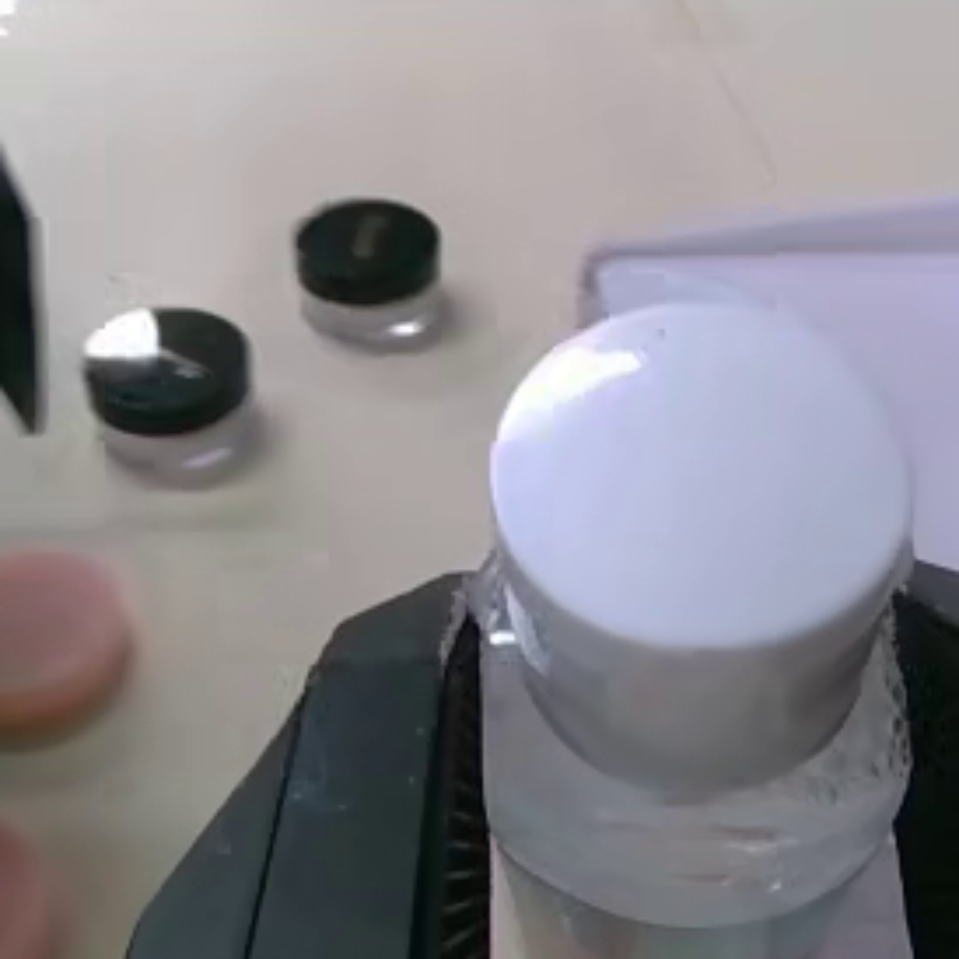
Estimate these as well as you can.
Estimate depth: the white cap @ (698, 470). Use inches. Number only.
2.9
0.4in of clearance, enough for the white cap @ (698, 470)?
Nope
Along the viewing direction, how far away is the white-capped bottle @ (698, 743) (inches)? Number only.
3.0
